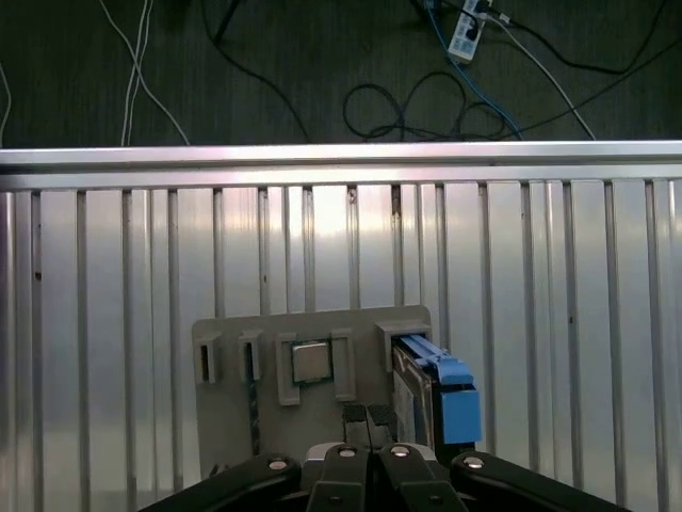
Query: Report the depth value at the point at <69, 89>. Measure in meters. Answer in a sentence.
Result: In camera coordinates, the point at <69, 89> has a depth of 1.210 m.
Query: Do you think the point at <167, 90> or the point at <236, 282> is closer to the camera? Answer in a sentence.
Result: Of the two, the point at <167, 90> and the point at <236, 282>, the one nearest the camera is the point at <236, 282>.
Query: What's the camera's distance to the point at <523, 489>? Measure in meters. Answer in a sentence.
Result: From the viewpoint of this photo, the point at <523, 489> is 0.099 m away.
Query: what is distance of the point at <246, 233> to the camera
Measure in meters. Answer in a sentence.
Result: From where the picture was taken, the point at <246, 233> is about 0.378 m away.
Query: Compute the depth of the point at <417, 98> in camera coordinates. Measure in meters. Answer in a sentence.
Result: Relative to the camera, the point at <417, 98> sits at a depth of 1.237 m.
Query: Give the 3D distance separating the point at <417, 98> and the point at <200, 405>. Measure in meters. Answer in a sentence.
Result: The distance of the point at <417, 98> from the point at <200, 405> is about 1.117 m.
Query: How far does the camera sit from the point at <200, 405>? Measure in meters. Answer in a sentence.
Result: The camera is separated from the point at <200, 405> by 0.363 m.
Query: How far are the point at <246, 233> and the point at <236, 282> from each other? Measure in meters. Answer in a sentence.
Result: A straight line from the point at <246, 233> to the point at <236, 282> would be 0.045 m long.
